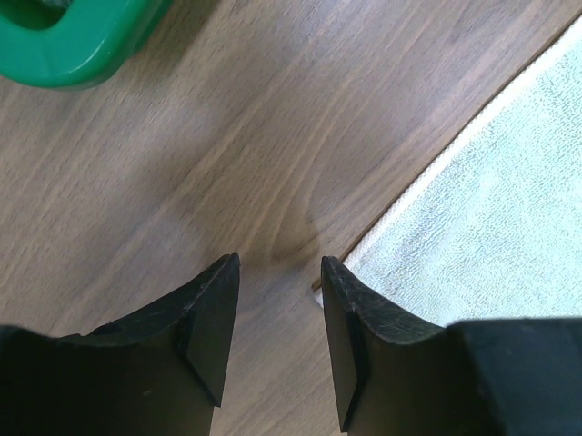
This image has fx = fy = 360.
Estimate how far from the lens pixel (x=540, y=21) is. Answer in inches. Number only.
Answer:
5.7
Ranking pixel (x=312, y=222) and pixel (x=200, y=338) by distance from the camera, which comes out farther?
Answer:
pixel (x=312, y=222)
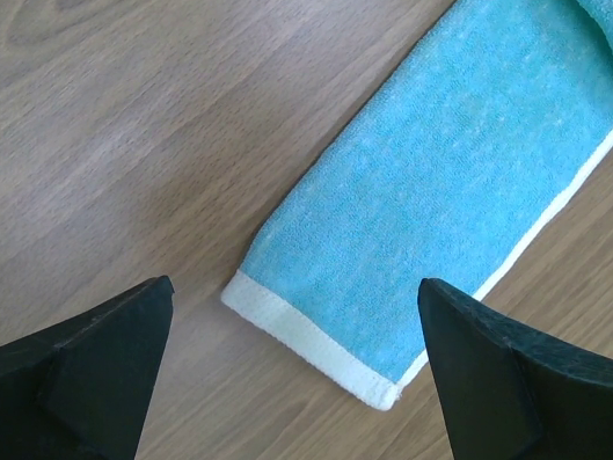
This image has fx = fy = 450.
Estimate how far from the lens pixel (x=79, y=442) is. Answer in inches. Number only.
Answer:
3.7
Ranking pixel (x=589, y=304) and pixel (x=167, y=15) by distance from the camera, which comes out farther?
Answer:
pixel (x=589, y=304)
